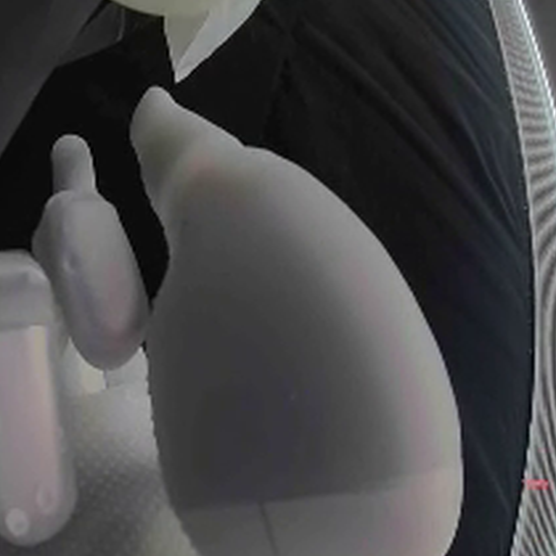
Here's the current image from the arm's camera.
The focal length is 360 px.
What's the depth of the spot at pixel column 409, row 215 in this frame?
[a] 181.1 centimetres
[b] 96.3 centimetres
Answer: b
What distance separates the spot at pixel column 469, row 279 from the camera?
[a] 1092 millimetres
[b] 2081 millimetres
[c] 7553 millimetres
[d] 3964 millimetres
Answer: a
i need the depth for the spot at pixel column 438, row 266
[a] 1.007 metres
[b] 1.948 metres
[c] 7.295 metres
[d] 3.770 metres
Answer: a
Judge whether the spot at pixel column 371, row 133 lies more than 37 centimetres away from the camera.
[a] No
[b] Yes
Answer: b
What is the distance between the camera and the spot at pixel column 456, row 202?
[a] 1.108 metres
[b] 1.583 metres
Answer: a
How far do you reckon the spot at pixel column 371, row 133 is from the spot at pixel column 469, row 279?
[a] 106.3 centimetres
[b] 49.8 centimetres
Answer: b
